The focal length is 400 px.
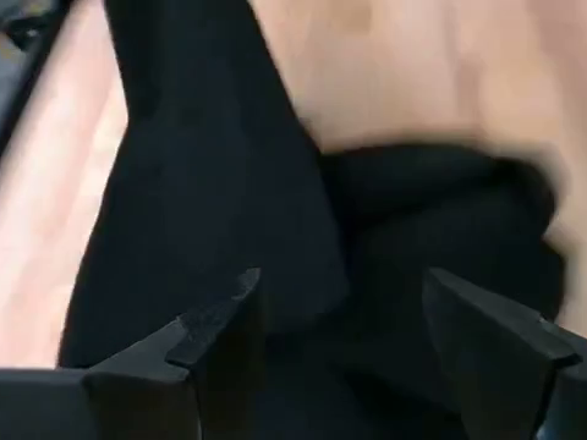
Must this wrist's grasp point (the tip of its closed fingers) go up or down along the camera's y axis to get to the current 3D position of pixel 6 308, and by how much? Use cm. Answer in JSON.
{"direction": "down", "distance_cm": 5.9}

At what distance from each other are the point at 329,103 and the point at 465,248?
153 mm

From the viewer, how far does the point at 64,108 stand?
49.0 cm

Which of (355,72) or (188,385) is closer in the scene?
(188,385)

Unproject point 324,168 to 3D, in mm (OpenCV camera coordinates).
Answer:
(21, -34, 259)

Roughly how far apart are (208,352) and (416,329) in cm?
14.7

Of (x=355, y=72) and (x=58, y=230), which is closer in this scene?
(x=355, y=72)

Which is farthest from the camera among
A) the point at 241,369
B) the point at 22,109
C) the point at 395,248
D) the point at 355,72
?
the point at 22,109

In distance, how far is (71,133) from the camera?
0.45 meters

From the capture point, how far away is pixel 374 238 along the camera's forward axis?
220 millimetres

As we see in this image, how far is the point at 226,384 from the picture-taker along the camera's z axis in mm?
72

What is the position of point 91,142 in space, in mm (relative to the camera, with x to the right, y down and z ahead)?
(-214, -82, 427)

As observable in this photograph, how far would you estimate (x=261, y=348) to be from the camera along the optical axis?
9.8 cm

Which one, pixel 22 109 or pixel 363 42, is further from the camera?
pixel 22 109

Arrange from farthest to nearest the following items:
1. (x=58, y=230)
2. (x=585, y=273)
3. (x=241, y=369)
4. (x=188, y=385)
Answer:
(x=58, y=230) > (x=585, y=273) > (x=241, y=369) > (x=188, y=385)

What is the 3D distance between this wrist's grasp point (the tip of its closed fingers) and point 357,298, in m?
0.10

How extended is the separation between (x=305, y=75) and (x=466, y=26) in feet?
0.40

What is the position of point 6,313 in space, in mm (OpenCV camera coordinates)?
(-254, 83, 356)

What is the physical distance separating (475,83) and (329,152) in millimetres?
100

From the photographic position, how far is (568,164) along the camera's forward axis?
0.20 meters

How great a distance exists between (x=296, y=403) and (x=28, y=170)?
0.43 m

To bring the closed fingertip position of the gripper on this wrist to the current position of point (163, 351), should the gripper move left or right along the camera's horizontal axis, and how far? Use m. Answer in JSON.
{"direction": "left", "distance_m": 0.035}

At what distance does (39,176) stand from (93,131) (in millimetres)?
80

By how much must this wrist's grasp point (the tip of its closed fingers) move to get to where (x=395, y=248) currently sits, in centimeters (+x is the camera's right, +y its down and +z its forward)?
(4.1, -0.5, 10.3)

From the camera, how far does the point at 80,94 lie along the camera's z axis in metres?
0.49

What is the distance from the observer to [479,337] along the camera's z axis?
76 millimetres

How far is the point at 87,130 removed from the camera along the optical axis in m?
0.44
